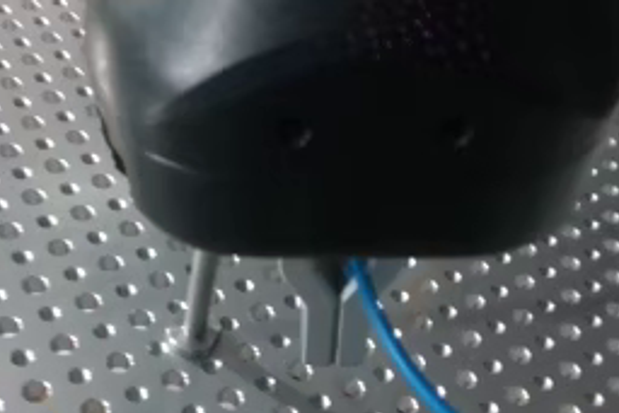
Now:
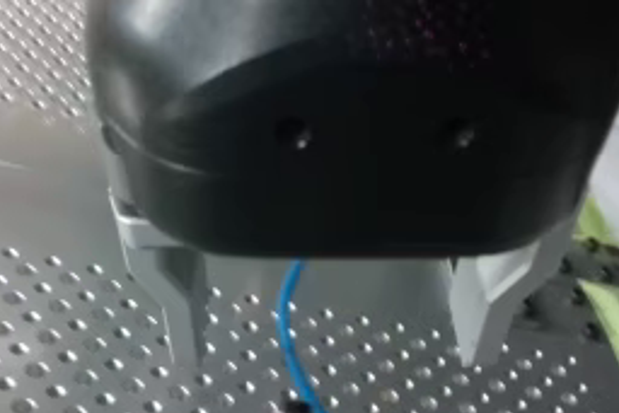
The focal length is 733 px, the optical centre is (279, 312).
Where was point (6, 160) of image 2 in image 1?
out of view
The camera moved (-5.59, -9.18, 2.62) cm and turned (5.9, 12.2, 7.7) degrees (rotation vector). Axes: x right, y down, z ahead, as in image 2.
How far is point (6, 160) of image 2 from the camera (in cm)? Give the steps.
In image 1: out of view, so can't triangulate
Depth by eye ≈ 40.6 cm
